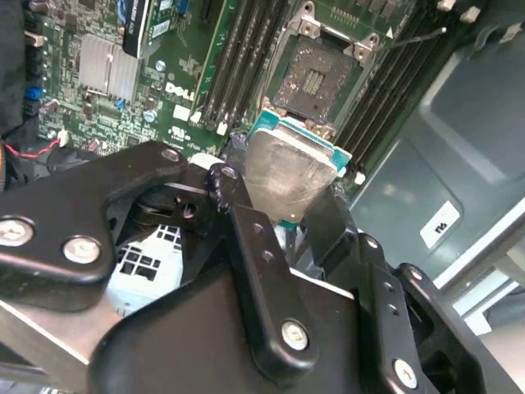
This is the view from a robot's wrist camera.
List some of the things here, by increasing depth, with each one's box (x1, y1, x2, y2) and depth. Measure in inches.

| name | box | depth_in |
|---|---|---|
| silver heatsink | [244, 127, 337, 222] | 5.7 |
| green motherboard | [26, 0, 413, 156] | 9.6 |
| black memory slot | [216, 0, 267, 122] | 9.7 |
| black memory slot | [229, 0, 287, 126] | 9.7 |
| silver heatsink | [79, 34, 139, 100] | 10.1 |
| metal CPU socket | [272, 37, 356, 125] | 10.3 |
| black memory slot | [203, 0, 251, 127] | 10.4 |
| black memory slot | [336, 12, 425, 150] | 10.5 |
| white plastic part | [189, 111, 202, 123] | 10.5 |
| white plastic part | [217, 122, 228, 135] | 10.9 |
| white plastic part | [57, 129, 69, 148] | 11.7 |
| white plastic part | [354, 172, 366, 186] | 11.9 |

